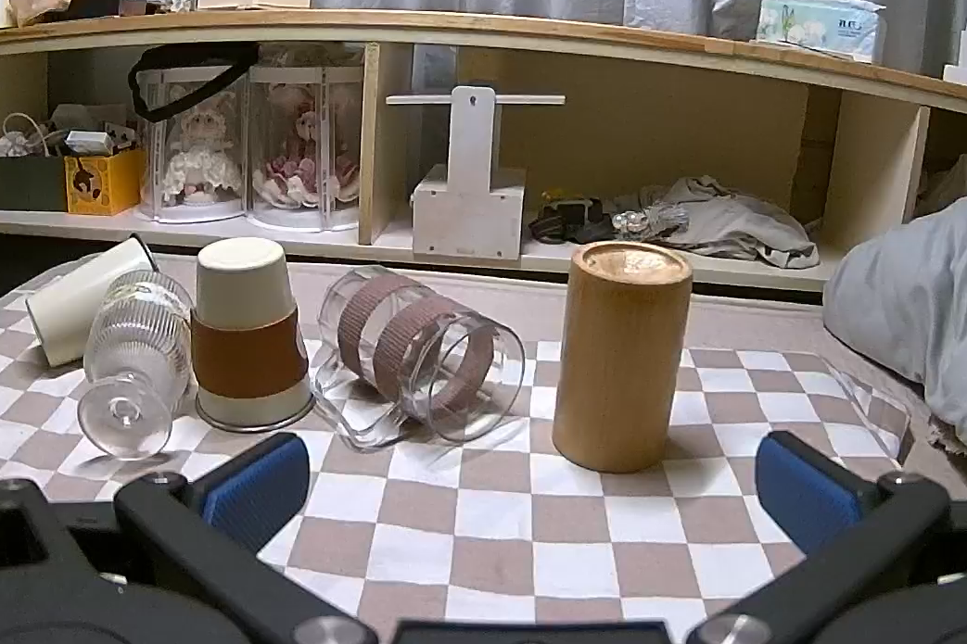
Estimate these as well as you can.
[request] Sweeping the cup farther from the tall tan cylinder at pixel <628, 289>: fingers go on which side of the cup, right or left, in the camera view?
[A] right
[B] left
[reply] [A]
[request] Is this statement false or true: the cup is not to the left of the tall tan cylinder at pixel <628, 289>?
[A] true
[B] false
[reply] [B]
